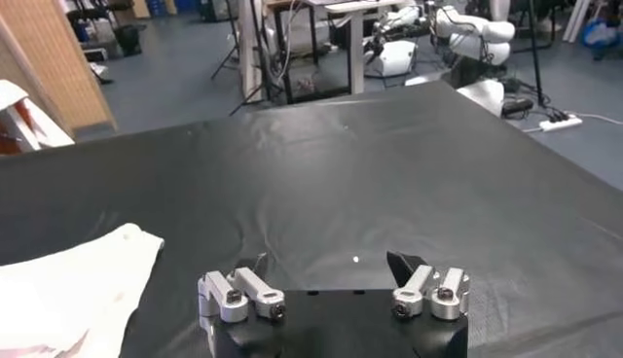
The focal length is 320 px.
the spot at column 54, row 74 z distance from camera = 2.08 m
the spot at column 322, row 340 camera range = 0.14 m
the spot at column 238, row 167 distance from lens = 0.49 m
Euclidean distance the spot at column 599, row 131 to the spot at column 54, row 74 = 3.43 m
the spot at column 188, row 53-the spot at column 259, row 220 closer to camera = The spot at column 259, row 220
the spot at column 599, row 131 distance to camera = 1.90 m
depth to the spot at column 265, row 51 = 2.19 m
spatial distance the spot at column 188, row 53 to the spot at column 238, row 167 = 4.29 m
